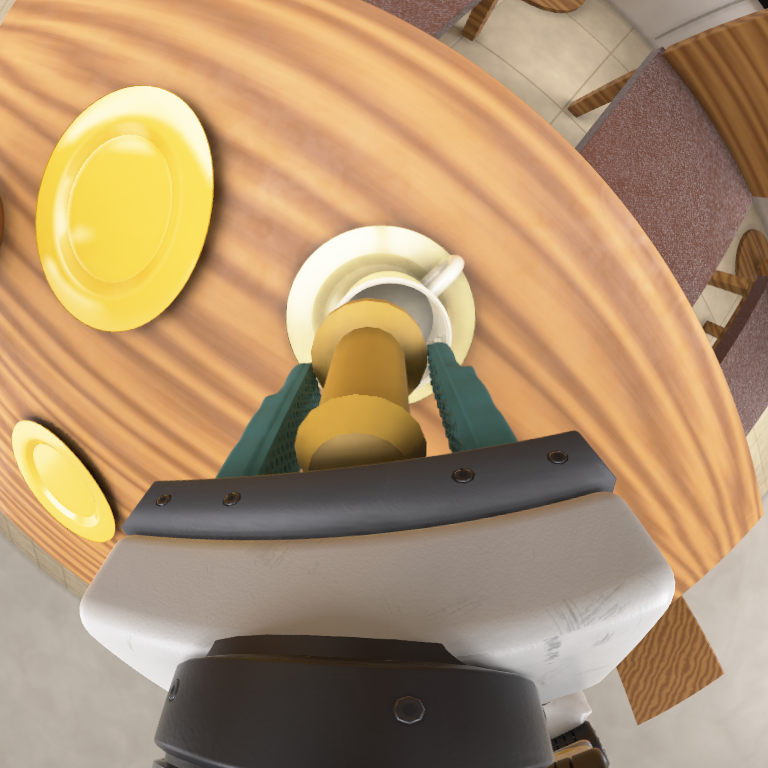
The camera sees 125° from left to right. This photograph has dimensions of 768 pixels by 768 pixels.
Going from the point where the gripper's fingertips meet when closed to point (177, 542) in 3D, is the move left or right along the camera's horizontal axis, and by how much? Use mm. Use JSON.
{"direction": "left", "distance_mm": 36}

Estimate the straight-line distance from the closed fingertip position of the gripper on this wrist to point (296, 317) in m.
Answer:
0.147

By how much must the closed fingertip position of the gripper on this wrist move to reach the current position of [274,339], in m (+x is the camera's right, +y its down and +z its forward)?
(-0.098, -0.037, 0.135)

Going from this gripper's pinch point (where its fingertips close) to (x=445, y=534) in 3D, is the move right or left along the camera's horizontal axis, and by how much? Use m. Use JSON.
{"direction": "right", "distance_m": 0.016}

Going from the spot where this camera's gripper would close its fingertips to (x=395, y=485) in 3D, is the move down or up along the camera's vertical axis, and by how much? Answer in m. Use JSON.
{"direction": "down", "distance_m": 0.026}

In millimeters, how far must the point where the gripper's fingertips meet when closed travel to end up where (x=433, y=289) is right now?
94

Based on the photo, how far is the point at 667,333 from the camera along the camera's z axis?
0.316 metres

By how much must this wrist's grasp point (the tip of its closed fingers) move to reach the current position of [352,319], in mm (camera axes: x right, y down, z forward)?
(-9, -26, -19)

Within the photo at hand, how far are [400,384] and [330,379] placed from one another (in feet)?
0.083

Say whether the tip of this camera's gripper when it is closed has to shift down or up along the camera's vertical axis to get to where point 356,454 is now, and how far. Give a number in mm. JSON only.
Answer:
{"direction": "down", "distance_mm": 24}

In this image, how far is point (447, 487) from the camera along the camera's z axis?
6.5 cm

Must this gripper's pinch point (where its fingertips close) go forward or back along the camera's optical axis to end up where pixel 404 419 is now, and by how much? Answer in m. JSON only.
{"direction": "back", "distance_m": 0.090}

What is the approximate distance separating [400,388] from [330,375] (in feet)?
0.092

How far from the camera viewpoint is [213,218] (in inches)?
10.63

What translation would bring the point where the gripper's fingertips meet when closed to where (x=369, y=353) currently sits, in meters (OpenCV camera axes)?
(0.000, -0.006, -0.050)

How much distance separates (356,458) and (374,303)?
0.096 m

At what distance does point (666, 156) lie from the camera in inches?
17.99

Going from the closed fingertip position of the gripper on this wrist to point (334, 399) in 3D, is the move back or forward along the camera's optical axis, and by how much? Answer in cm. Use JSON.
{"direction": "back", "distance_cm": 9.0}

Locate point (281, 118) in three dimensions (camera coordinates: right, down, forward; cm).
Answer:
(-8.9, -23.0, 23.5)

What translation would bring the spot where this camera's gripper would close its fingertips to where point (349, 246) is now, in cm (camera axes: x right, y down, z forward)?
(-2.3, -10.9, 9.1)
